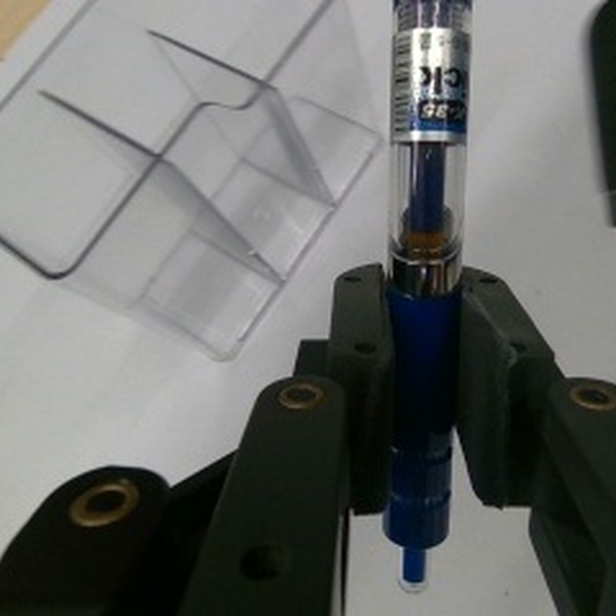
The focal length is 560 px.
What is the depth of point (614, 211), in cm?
9.2
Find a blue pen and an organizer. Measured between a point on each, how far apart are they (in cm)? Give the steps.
Blue pen: at (432, 32), depth ≈ 9.1 cm
Organizer: at (155, 173), depth ≈ 14.9 cm
Offset across the image ≈ 6.9 cm
Depth offset = 14.9 − 9.1 = 5.8 cm
Distance = √(offset across the image² + depth offset²) = √(6.9² + 5.8²) = 9.0 cm
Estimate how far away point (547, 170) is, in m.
0.238
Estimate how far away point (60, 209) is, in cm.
19.0
